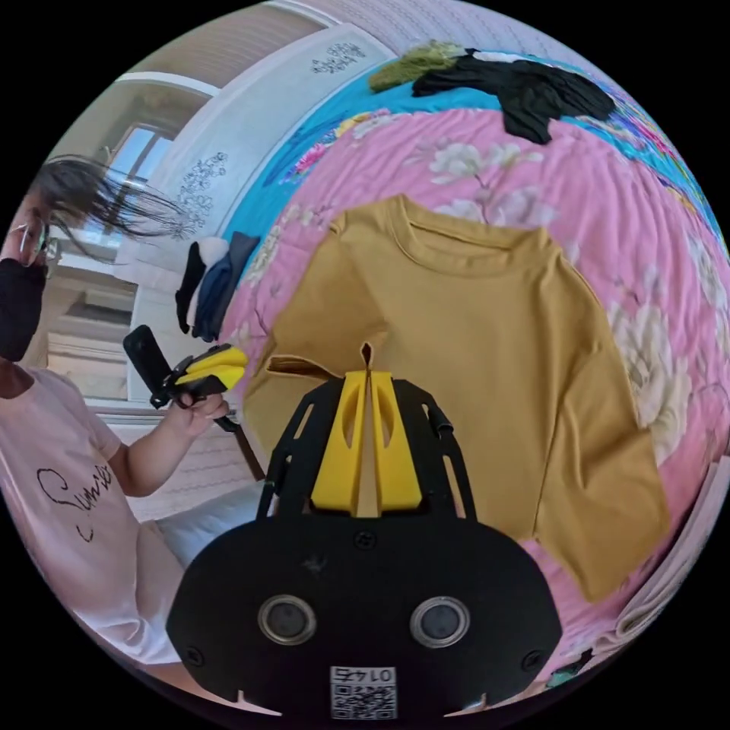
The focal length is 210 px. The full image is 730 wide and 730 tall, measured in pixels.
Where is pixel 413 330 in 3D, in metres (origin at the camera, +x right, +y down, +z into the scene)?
(0.049, -0.044, 0.213)

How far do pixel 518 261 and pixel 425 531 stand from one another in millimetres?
226

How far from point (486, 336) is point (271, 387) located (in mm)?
310

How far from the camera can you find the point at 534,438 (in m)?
0.143

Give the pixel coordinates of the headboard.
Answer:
(251,122)

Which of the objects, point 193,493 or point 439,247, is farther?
point 193,493

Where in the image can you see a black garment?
(532, 88)

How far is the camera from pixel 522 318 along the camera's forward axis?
157mm

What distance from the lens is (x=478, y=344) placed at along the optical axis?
0.587 ft

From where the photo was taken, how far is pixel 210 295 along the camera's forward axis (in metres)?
0.479

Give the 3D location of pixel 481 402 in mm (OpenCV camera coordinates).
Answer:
(104, 27, 173)

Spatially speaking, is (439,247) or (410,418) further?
(439,247)

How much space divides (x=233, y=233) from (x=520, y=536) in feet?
3.118

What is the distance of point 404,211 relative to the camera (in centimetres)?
22.3

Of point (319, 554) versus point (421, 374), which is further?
point (421, 374)

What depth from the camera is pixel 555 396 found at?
13.8 centimetres

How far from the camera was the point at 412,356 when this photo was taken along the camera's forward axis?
0.212 m

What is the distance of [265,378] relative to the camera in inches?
13.24

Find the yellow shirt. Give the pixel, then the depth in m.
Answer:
[471, 365], 0.181 m

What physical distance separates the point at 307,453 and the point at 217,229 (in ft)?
3.336
